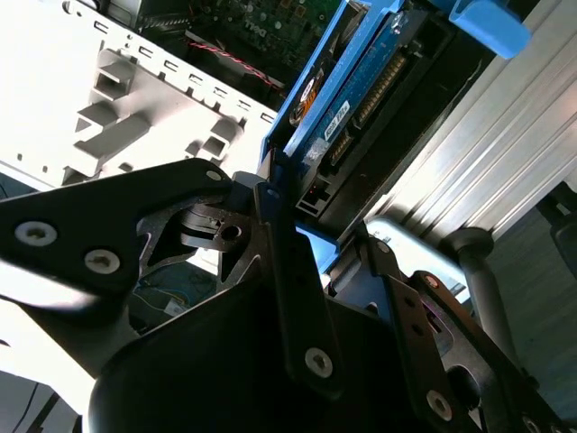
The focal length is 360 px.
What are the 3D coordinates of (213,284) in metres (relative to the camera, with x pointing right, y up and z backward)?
(-0.358, -0.339, -1.730)

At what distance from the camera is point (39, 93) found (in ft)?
1.60

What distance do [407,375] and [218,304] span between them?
0.04 m

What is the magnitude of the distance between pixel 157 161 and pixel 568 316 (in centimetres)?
191.1

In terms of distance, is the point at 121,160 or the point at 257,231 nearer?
the point at 257,231

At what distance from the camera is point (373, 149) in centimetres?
12.8

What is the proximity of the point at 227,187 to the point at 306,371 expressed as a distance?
0.06 metres

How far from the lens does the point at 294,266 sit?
0.284 ft

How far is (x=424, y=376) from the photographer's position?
7.6cm

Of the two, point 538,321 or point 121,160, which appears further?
point 538,321

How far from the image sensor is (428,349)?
0.08m

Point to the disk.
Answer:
(361, 81)

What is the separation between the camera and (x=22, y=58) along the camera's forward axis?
46.5 cm

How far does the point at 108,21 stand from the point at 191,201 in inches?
10.15

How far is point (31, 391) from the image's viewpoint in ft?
3.21

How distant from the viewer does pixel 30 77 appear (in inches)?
18.80

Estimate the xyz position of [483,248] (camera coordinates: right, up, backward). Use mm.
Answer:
(296, -51, -534)

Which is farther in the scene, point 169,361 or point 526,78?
point 526,78
